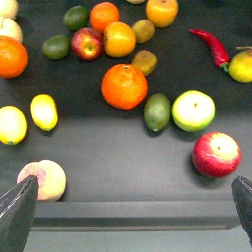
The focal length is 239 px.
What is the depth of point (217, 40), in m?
0.610
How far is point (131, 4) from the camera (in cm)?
73.3
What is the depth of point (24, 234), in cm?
8.5
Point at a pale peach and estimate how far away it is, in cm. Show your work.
Position in the image: (42, 179)
Edges: (26, 164), (62, 194)
Span in pixels = sqrt((62 - 26)^2 + (194 - 164)^2) = 47 px
Physical span: about 8.5 cm
Distance from the camera = focal length * physical span / span in pixels = 239 * 8.5 / 47 = 43.2 cm
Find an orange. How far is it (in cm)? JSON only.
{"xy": [6, 56], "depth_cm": 53.5}
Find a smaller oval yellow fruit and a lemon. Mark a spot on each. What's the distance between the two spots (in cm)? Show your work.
Smaller oval yellow fruit: at (43, 111), depth: about 50.1 cm
Lemon: at (9, 124), depth: about 47.8 cm
Difference across the image: about 6.9 cm
Depth difference = 50.1 - 47.8 = 2.3 cm
Total distance = sqrt(difference across the image^2 + depth difference^2) = sqrt(6.9^2 + 2.3^2) = 7.3 cm
